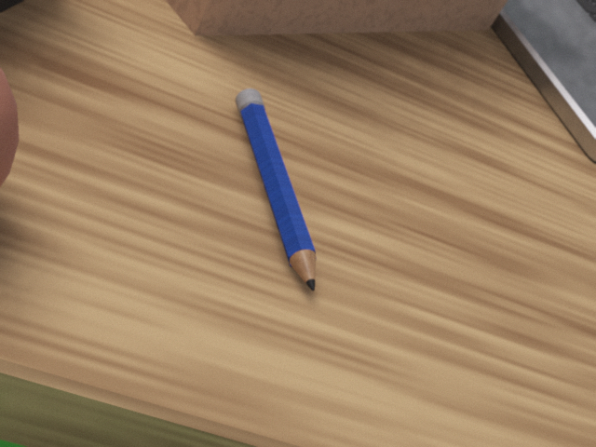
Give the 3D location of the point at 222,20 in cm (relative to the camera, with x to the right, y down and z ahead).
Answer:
(-2.9, -7.8, 30.5)

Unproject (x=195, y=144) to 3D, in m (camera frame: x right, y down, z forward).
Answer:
(-0.033, -0.025, 0.256)

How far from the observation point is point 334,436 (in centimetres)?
19.8

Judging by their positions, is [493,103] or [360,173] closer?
[360,173]

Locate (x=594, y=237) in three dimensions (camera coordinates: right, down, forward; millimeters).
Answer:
(121, 5, 325)

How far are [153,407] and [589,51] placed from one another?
1.169ft

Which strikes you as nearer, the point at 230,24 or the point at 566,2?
the point at 230,24

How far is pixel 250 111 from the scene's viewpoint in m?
0.268

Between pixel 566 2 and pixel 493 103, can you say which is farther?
pixel 566 2

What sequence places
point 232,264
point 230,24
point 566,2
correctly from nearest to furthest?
point 232,264 < point 230,24 < point 566,2

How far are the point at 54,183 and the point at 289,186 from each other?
0.230 ft

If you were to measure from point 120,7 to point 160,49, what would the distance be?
0.025 meters

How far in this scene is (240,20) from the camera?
0.311m

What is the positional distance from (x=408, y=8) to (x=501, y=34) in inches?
3.18

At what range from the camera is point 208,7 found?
0.295 m

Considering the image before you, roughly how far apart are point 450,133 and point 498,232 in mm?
57

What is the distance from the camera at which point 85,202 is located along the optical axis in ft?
0.712

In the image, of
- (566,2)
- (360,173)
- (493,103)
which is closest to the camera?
(360,173)

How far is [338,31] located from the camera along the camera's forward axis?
355mm

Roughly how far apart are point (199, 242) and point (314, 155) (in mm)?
71

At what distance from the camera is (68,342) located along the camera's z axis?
0.184 m

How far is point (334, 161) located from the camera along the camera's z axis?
283 millimetres

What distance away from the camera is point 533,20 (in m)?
0.443
